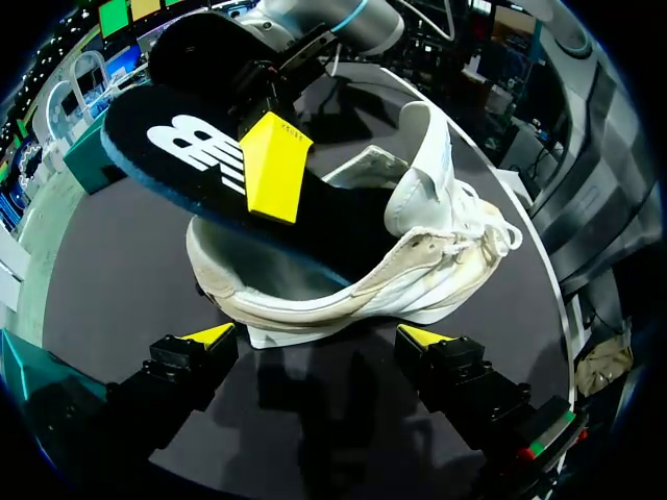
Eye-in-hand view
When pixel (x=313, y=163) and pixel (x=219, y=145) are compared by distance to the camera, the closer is pixel (x=219, y=145).
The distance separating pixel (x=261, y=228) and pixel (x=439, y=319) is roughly 17.7 centimetres.
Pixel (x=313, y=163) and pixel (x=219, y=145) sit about 23.8 centimetres from each other.
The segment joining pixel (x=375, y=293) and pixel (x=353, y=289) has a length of 1.3 centimetres.
